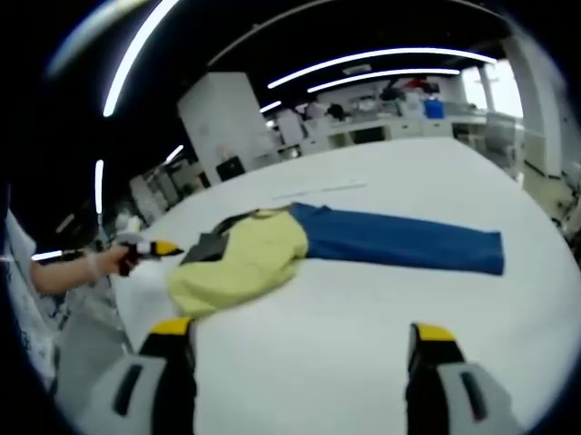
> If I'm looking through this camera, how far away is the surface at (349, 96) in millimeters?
The camera depth at the surface at (349, 96) is 5038 mm.
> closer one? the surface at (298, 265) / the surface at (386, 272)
Comparing the surface at (298, 265) and the surface at (386, 272), the smaller distance from the camera belongs to the surface at (386, 272).
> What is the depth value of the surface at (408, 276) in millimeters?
The surface at (408, 276) lies at roughly 199 mm from the camera.
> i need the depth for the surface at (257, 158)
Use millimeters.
The surface at (257, 158) lies at roughly 2940 mm from the camera.
